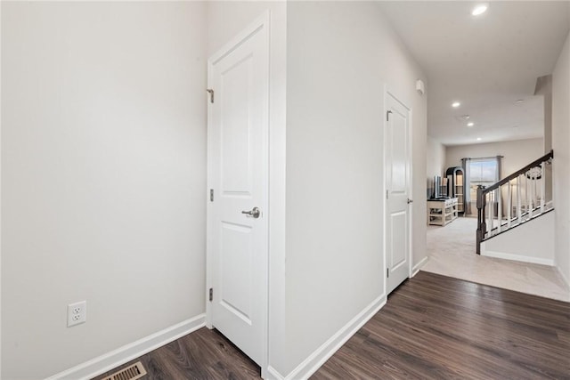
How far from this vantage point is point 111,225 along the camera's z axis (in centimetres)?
141

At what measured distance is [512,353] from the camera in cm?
150

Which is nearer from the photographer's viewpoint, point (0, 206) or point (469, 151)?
point (0, 206)

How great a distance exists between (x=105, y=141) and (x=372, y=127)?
192 cm

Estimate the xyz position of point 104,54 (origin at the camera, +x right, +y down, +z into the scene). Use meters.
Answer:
(-1.05, -0.79, 1.37)

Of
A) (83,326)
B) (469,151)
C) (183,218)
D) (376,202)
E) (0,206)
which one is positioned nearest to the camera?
(0,206)

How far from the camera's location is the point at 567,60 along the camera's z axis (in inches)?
102

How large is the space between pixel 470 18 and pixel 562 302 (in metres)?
2.81

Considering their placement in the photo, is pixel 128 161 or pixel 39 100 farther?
pixel 128 161

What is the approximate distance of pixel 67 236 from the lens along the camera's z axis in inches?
49.8

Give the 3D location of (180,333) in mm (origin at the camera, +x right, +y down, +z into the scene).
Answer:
(-747, 1023, 1687)

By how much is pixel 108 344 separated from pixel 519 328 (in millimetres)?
2826

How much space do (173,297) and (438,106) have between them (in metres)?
5.61

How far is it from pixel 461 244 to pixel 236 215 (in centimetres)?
463

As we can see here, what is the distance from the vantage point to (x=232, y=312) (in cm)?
159

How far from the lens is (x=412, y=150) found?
110 inches

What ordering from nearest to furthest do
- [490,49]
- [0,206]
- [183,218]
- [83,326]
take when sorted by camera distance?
[0,206] → [83,326] → [183,218] → [490,49]

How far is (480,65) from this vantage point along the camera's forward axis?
10.4 feet

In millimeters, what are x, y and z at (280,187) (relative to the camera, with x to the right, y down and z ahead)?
(-26, -14, 1244)

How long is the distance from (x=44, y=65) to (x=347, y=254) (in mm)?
2057

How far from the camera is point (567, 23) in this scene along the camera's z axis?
2393 millimetres

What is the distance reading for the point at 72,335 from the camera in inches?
50.4
